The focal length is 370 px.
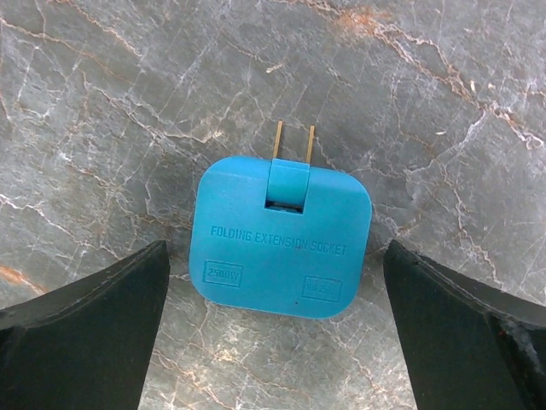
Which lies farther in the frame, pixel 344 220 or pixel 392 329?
pixel 392 329

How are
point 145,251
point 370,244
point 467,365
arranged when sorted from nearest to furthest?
1. point 467,365
2. point 145,251
3. point 370,244

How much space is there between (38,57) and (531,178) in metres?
0.204

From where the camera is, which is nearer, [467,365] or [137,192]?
[467,365]

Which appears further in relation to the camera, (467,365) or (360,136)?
(360,136)

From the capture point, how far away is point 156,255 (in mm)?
133

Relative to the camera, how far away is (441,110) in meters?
0.145

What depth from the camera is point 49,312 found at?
0.080 meters

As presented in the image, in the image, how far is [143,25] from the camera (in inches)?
5.69

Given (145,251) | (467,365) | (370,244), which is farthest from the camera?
(370,244)

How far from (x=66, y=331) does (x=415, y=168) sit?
13.0 cm

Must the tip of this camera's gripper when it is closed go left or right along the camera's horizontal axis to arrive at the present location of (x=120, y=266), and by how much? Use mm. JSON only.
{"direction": "left", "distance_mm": 48}

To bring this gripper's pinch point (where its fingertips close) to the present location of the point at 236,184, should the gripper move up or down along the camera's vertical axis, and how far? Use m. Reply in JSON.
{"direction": "up", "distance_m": 0.024}

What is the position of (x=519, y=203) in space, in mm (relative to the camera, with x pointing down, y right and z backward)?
(-1, 102, -149)

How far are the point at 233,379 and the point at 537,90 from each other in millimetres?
174

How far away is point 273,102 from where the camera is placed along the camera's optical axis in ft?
0.481

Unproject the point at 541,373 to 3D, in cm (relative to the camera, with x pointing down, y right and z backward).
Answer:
(2.8, 4.4, -5.9)

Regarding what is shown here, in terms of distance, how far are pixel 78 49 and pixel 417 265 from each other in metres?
0.149

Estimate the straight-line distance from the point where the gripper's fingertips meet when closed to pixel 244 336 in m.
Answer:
0.043

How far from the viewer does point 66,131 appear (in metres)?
0.150

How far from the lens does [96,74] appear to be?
0.147 meters

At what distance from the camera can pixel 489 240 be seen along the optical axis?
151mm

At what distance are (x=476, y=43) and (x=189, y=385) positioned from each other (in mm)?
185

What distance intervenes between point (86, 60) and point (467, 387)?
0.548 feet

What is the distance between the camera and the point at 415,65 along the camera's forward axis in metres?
0.143

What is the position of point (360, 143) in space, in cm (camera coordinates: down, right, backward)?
(-2.5, 3.5, -14.8)

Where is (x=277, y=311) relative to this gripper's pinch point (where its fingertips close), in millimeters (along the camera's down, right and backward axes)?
(23, 1, 11)
